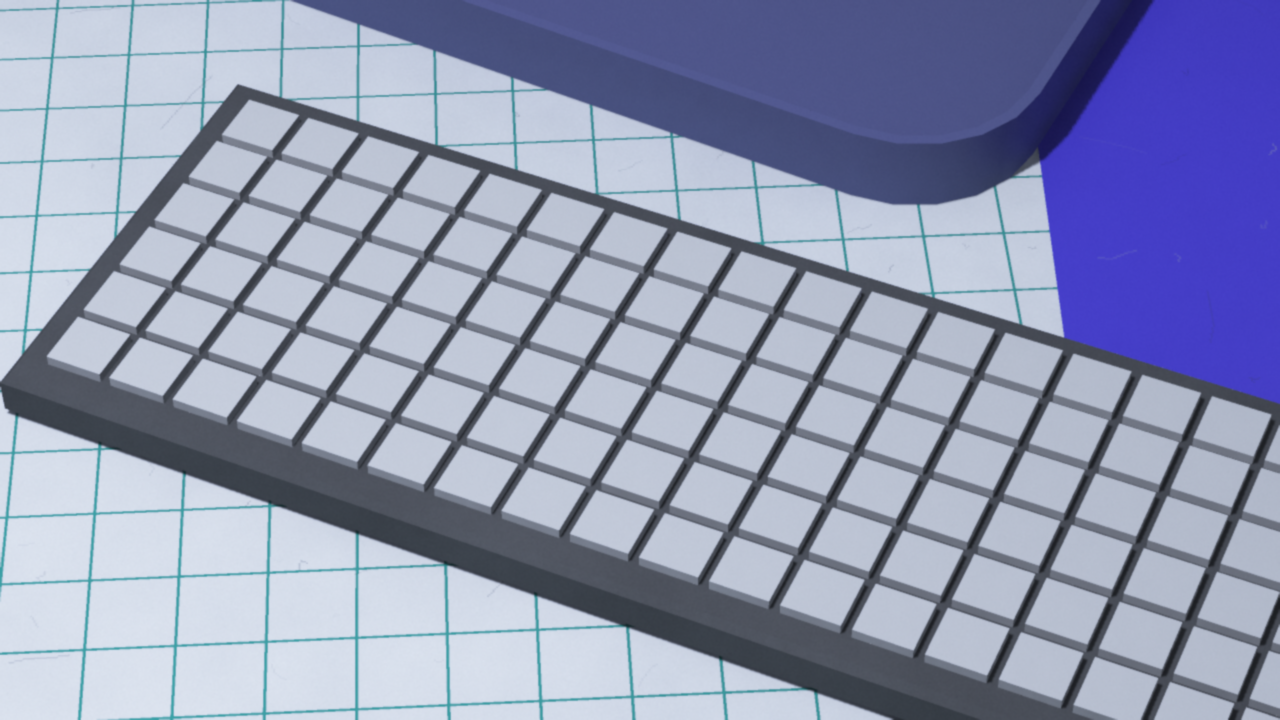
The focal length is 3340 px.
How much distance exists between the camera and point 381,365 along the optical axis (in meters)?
0.878

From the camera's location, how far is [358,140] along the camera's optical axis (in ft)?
3.092

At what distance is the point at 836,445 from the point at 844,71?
160mm

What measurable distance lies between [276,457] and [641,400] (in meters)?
0.096

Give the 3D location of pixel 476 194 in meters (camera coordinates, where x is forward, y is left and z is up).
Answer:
(0.924, 0.045, 0.046)

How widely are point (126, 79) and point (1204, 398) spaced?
331mm

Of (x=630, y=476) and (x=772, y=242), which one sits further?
(x=772, y=242)

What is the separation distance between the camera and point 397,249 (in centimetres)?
91.2

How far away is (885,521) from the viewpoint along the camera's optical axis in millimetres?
844

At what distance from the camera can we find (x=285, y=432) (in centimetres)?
86.2

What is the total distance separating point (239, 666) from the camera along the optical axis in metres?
0.830

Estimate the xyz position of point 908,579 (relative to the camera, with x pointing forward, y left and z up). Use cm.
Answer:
(82.7, -6.7, -5.4)

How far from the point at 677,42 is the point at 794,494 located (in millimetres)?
191

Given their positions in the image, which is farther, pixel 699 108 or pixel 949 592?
pixel 699 108

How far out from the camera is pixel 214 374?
0.876 m

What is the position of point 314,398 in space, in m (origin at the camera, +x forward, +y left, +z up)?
(0.870, 0.085, -0.010)

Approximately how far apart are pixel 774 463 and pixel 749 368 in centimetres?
3.4

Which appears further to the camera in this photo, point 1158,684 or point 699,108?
point 699,108

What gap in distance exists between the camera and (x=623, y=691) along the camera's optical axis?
2.706ft

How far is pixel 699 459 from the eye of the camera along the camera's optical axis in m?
0.858

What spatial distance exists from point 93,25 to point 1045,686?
372mm
